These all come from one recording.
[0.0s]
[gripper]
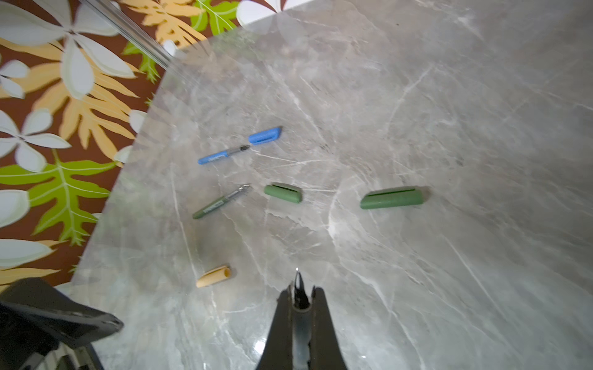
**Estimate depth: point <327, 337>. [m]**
0.067 metres

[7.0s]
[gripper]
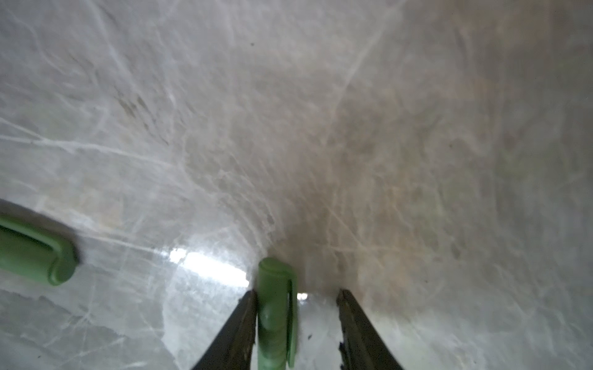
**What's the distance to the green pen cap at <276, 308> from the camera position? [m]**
0.090 metres

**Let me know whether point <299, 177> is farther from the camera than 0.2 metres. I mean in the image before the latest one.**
yes

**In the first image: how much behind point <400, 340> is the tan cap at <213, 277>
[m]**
0.112 metres

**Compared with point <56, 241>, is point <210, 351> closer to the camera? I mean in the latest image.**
yes

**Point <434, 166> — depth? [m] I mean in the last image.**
0.085 metres

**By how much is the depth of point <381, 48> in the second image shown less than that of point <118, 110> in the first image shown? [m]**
0.543 metres

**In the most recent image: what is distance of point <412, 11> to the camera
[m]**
0.075 metres

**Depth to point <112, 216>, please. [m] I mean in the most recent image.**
0.092 metres

